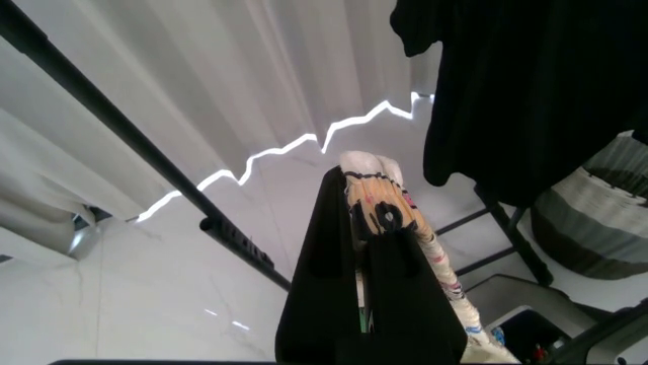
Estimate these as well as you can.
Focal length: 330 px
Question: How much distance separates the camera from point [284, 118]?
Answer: Around 142 cm

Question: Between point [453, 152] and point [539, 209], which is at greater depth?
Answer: Point [539, 209]

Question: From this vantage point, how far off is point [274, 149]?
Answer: Around 156 cm

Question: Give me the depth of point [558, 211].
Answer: Around 91 cm

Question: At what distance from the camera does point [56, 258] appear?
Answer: Around 141 cm

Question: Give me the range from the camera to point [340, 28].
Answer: Around 116 cm

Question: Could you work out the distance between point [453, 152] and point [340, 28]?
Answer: Around 67 cm

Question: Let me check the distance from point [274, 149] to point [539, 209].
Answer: Around 108 cm

